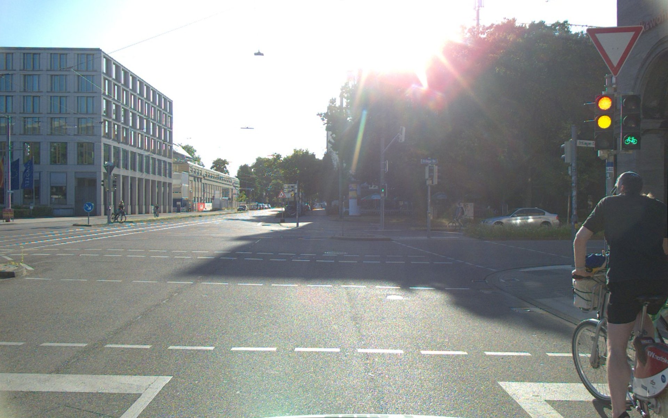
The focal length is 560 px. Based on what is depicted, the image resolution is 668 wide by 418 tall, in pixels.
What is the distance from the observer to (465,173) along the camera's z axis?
4728 centimetres

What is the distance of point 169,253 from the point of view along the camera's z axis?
17732 mm

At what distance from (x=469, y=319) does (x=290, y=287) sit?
3931 mm

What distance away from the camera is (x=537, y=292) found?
34.8ft

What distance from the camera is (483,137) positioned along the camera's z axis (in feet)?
138

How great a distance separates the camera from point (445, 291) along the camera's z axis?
10.9 m

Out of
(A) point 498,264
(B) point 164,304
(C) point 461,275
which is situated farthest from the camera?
(A) point 498,264

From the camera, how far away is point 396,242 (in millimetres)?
22961

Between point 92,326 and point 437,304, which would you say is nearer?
point 92,326

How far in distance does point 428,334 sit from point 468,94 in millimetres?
36455

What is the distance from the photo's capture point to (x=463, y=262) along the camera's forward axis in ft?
53.3

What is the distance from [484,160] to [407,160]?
5.82 metres

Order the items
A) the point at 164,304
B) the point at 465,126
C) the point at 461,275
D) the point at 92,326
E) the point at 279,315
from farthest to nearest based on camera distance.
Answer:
the point at 465,126, the point at 461,275, the point at 164,304, the point at 279,315, the point at 92,326

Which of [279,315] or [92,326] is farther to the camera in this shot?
[279,315]

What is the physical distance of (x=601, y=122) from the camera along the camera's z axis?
8471 mm

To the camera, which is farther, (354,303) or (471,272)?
(471,272)

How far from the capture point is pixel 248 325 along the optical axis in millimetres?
7524

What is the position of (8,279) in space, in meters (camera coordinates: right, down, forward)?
(-6.47, 1.37, 10.97)

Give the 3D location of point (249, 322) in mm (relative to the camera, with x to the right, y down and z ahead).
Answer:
(-1219, 1499, 7579)

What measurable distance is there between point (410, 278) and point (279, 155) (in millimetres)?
67723

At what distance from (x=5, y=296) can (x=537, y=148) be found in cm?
4093

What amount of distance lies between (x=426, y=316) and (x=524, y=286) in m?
3.98

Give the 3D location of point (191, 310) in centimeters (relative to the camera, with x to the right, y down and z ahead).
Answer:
(-220, 149, 839)
